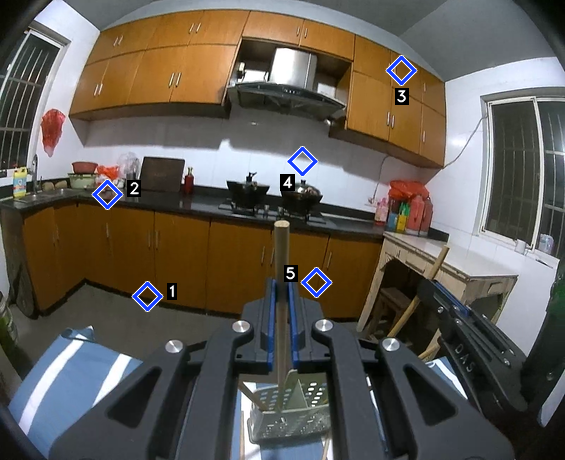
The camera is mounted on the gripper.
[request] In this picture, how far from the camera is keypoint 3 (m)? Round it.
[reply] About 1.4 m
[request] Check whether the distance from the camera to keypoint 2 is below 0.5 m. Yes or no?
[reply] No
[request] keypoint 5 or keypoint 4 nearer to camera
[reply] Keypoint 5
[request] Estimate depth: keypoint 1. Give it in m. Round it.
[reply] About 1.4 m
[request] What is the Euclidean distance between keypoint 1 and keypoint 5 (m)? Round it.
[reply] About 1.3 m
